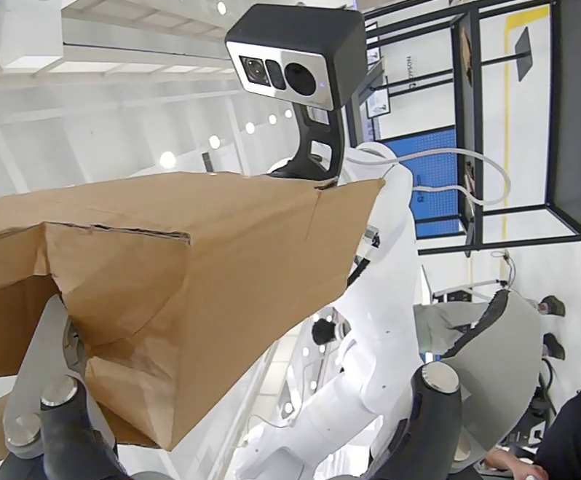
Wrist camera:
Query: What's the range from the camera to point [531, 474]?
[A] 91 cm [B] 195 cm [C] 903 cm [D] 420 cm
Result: [A] 91 cm
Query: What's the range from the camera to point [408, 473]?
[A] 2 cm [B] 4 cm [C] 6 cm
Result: [C] 6 cm
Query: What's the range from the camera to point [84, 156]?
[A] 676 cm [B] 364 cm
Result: [B] 364 cm
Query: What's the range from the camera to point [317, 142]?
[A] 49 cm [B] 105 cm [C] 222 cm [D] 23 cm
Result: [D] 23 cm
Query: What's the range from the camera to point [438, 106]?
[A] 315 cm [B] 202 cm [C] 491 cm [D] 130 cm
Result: [A] 315 cm
